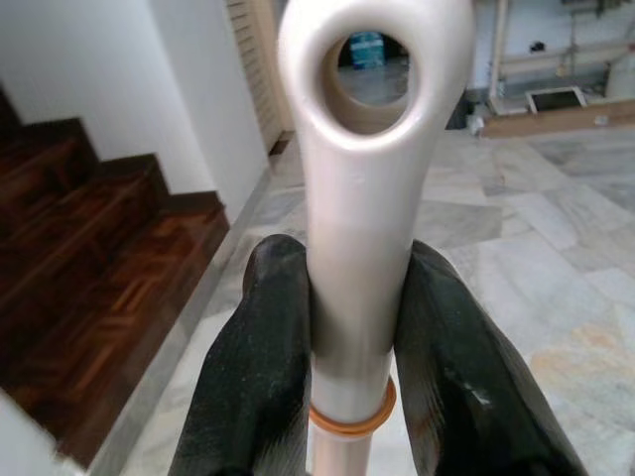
extra camera distance the spot at 580,244 compared to the spot at 363,190 = 1.129 metres
range to the spot at 174,407 = 0.973 metres
the spot at 348,352 observed depth = 0.088 metres
nearer to lens (the spot at 103,406 / the spot at 376,357) = The spot at 376,357
the spot at 166,346 distance from viewpoint = 1.056 metres
